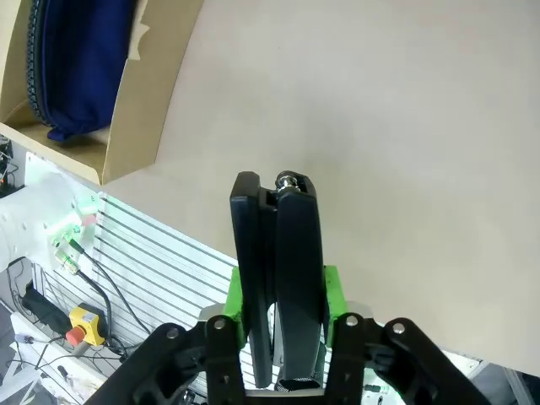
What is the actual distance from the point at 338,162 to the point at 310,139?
0.104 feet

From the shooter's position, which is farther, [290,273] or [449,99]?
[449,99]

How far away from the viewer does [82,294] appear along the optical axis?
579 millimetres

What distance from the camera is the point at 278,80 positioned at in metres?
0.246

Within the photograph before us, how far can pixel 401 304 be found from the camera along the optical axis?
0.298m

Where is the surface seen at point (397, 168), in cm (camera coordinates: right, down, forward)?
(11.3, -3.6, 25.4)

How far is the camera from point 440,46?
210mm

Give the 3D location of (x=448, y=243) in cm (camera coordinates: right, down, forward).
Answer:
(17.7, 3.5, 26.7)

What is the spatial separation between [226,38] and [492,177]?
279 millimetres

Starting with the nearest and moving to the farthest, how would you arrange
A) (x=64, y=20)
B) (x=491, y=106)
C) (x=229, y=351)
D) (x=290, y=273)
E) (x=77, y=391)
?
(x=229, y=351) → (x=290, y=273) → (x=64, y=20) → (x=491, y=106) → (x=77, y=391)

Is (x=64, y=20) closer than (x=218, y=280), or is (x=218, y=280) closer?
(x=64, y=20)

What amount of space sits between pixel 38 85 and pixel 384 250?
360mm

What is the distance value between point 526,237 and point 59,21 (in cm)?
50.3

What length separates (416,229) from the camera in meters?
0.269

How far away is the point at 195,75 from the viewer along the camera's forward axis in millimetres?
256

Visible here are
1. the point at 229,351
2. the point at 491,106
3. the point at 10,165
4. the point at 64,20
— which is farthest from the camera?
the point at 10,165

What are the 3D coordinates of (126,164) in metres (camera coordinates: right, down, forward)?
(-0.123, -0.038, 0.239)

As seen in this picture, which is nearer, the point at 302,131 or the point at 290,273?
the point at 290,273

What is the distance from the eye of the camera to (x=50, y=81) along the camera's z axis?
208 millimetres

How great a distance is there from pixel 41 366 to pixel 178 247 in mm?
566

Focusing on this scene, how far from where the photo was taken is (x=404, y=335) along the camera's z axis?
0.092 metres

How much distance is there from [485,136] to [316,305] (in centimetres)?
23.2

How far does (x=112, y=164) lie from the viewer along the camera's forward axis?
22.1 cm
